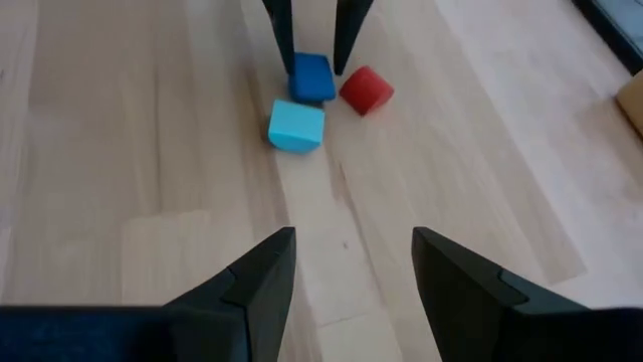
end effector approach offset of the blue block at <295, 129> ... 12.2 centimetres.
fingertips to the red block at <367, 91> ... 2.4 centimetres right, 3.2 centimetres up, 17.3 centimetres forward.
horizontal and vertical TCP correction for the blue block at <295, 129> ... 2.9 centimetres left, 1.2 centimetres up.
